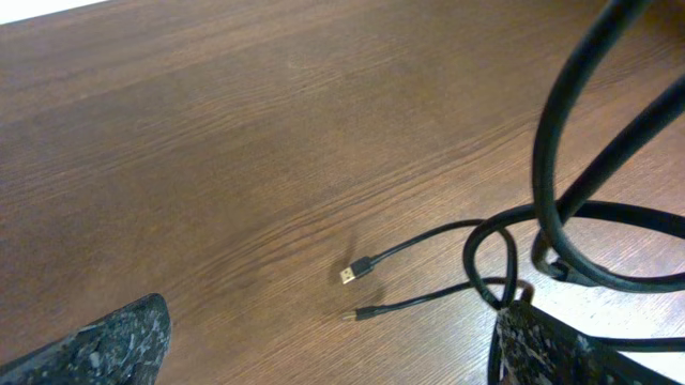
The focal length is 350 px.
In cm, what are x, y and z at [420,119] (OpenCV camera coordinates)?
(9.6, -9.3, 43.6)

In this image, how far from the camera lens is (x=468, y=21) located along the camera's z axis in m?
0.530

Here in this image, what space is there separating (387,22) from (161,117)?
0.336m

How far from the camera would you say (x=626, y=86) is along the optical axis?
1.694 ft

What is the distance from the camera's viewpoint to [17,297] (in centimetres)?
29.8

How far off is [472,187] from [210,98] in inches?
12.81

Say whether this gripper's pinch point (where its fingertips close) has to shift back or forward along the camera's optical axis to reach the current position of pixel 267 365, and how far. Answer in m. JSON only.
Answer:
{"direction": "forward", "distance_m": 0.206}

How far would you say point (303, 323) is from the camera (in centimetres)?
31.9

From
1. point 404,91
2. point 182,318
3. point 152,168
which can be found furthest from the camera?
point 404,91

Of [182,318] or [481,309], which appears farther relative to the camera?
[481,309]

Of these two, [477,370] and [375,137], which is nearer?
[477,370]

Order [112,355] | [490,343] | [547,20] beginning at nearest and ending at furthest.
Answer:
[112,355], [490,343], [547,20]

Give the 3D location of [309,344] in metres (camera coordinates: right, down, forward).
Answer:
(-0.030, 0.137, 0.312)

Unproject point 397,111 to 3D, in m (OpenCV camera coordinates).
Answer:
(0.068, -0.102, 0.437)

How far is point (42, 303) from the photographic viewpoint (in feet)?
0.980

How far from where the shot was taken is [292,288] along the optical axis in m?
0.331

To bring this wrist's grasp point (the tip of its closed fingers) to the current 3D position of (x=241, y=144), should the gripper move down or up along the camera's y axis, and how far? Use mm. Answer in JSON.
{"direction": "up", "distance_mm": 88}

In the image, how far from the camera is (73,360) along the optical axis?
2.39 inches

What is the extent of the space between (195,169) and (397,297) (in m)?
0.249

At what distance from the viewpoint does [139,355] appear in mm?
81

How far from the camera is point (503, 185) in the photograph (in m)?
0.411

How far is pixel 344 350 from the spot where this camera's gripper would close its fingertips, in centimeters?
24.4

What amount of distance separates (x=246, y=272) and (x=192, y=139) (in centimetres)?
16.3

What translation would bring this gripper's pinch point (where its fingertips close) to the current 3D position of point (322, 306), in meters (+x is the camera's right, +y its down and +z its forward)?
(-0.018, 0.073, 0.232)

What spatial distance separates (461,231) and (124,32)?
1.564 feet

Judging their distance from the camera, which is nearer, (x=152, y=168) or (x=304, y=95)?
(x=152, y=168)

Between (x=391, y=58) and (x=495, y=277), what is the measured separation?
0.310m
